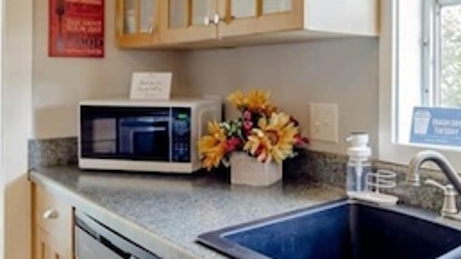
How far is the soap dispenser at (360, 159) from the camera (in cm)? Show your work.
Edge pixels: (359, 132), (358, 193)
Physical size ≈ 17.1 cm
Apparent size = √((359 - 358)² + (193 - 132)²) = 61 px
Focal length ≈ 510 px
Distance from the camera = focal length × physical size / apparent size = 510 × 17.1 / 61 = 143.0 cm
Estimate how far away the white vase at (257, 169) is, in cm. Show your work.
Edge pixels: (229, 168), (283, 172)
Physical size ≈ 16.8 cm
Apparent size = √((283 - 229)² + (172 - 168)²) = 54 px
Distance from the camera = focal length × physical size / apparent size = 510 × 16.8 / 54 = 158.7 cm
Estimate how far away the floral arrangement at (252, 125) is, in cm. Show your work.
Edge pixels: (198, 141), (307, 140)
Physical size ≈ 34.5 cm
Apparent size = √((307 - 198)² + (141 - 140)²) = 109 px
Distance from the camera = focal length × physical size / apparent size = 510 × 34.5 / 109 = 161.4 cm
